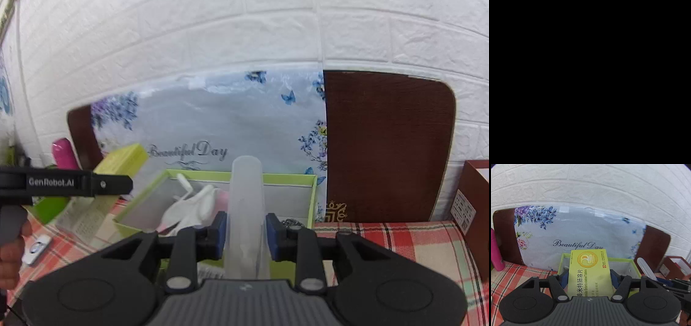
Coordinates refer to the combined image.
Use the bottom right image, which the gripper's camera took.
Of the shallow lime-green open tray at (x=623, y=260) and the yellow-green cardboard medicine box at (x=590, y=271), the camera is farther from the shallow lime-green open tray.
By my estimate, the red plaid tablecloth at (x=513, y=276) is 273 millimetres from the camera.
In this image, the depth of the spot at (x=598, y=194) is roughly 253 millimetres.
From where the picture was taken, the spot at (x=514, y=209) is about 227 millimetres away.
Along the camera's viewing axis, the spot at (x=623, y=230) is 297 millimetres out.
In this image, the depth of the spot at (x=572, y=245) is roughly 311 millimetres.
The spot at (x=638, y=195) has a depth from the camera of 254 millimetres.
Measured in 3D, the distance from the yellow-green cardboard medicine box at (x=590, y=271) to the spot at (x=598, y=194) is 235 millimetres.
